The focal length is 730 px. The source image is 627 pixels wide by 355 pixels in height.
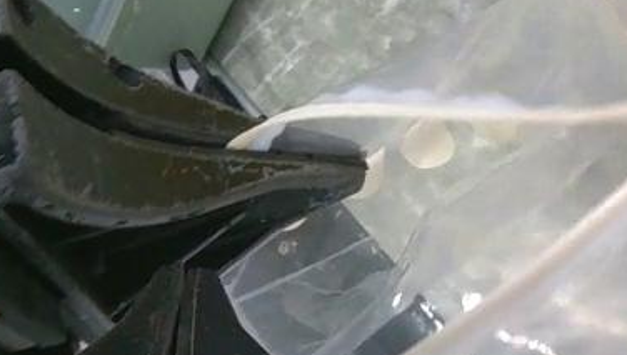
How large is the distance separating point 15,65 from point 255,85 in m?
0.46

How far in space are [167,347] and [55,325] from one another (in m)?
0.05

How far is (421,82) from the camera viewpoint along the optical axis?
1.465ft

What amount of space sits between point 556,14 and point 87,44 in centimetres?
30.2

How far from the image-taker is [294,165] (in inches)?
7.05

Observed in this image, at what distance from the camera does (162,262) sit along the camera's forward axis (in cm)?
17.8

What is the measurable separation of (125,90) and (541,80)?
289 mm

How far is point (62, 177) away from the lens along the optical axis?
0.375 ft

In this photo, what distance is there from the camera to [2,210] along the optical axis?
0.11 meters

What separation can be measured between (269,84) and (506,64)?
8.22 inches

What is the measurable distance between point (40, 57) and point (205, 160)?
0.152ft

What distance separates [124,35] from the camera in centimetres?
54.3

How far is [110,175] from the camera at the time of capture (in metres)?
0.13

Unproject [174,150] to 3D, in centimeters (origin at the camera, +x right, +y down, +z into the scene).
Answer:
(-3.0, -0.6, 15.3)

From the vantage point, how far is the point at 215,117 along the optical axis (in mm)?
170

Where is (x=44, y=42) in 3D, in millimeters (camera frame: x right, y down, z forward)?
(-49, -25, 126)

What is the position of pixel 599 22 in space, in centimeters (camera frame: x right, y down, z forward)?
(13.7, -7.5, 37.3)

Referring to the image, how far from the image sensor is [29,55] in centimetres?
12.0
